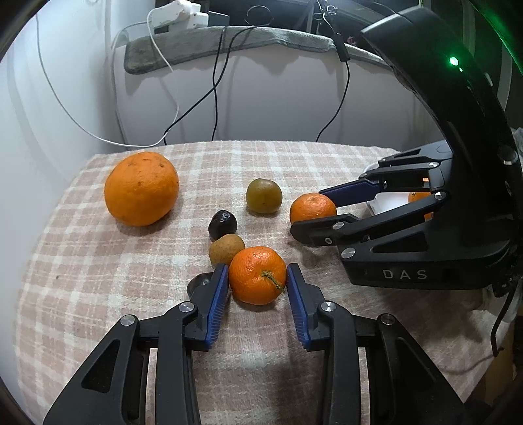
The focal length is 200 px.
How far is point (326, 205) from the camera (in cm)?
15.0
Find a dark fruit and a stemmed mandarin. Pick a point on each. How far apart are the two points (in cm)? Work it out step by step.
Dark fruit: pixel (221, 224), depth ≈ 15.2 cm
Stemmed mandarin: pixel (255, 272), depth ≈ 10.9 cm
Difference in the image plane ≈ 3.7 cm
Depth difference = 15.2 - 10.9 = 4.3 cm
Distance = √(difference in the image plane² + depth difference²) = √(3.7² + 4.3²) = 5.7 cm
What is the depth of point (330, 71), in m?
0.335
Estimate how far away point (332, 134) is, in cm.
45.8
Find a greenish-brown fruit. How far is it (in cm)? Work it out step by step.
Location: (263, 196)
Opposite edges: (245, 196), (282, 196)
Size in pixels = 282 - 245 = 37 px
Physical size ≈ 3.3 cm
Depth = focal length × physical size / size in pixels = 200 × 3.3 / 37 = 17.8 cm
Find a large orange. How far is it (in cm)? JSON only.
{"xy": [142, 188], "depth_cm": 13.7}
